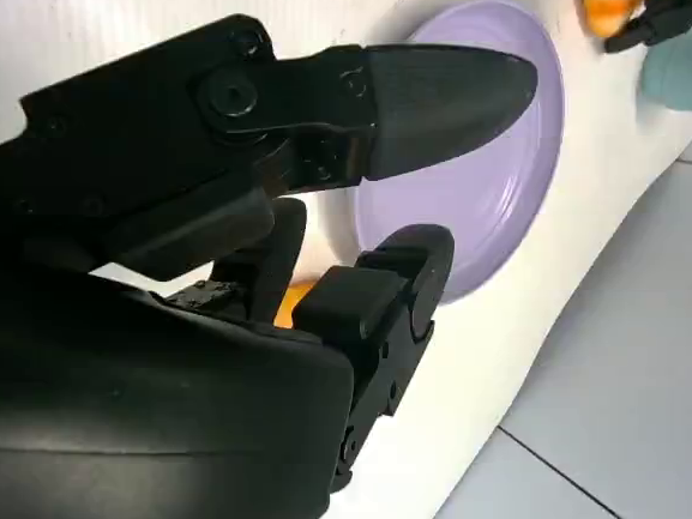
<question>Is the separation between the surface at column 386, row 121 and the camera under 7 in?</question>
<answer>Yes</answer>
<question>Estimate how far the surface at column 334, row 35 lies from the surface at column 588, row 349 in the physical scene. Use inches. Roughly is fine.</question>
<answer>19</answer>
<question>The surface at column 334, row 35 vs the surface at column 637, row 282, which is nearer the lens?</question>
<answer>surface at column 334, row 35</answer>
<question>Please tell me the depth of the surface at column 290, row 120 as seen from the camera. Use inches. Roughly is fine.</question>
<answer>3</answer>
<question>nearer the camera? the surface at column 276, row 423 or the surface at column 588, row 349</question>
<answer>surface at column 276, row 423</answer>
<question>How far into the scene is the surface at column 384, row 230, counting from the camera? Use inches. Roughly is fine.</question>
<answer>12</answer>
